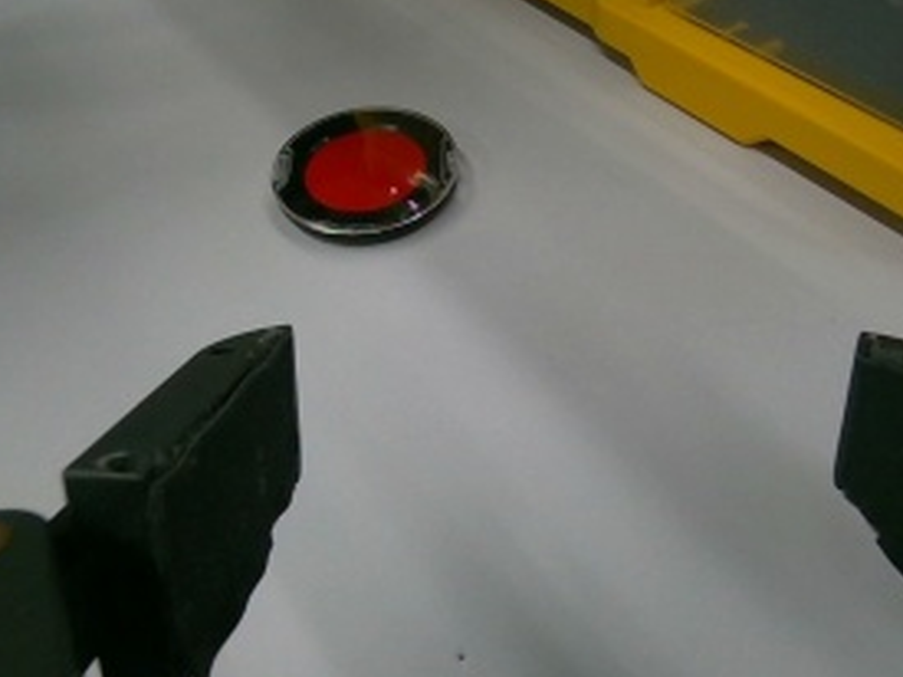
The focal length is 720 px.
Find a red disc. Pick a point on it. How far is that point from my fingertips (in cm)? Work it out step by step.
Where the fingertips would meet: pixel (554, 367), depth: about 11.2 cm
Red disc: pixel (366, 169), depth: about 23.7 cm
Ahead = object depth - fingertip depth = 23.7 - 11.2 = 12.5 cm
Right of the fingertips: about -5.2 cm
Down from the fingertips: about -5.7 cm
Total distance = sqrt(ahead^2 + right^2 + down^2) = sqrt(12.5^2 + (-5.2)^2 + (-5.7)^2) = 14.7 cm
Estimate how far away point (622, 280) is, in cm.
21.2
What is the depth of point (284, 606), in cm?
15.8
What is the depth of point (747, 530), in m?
0.16
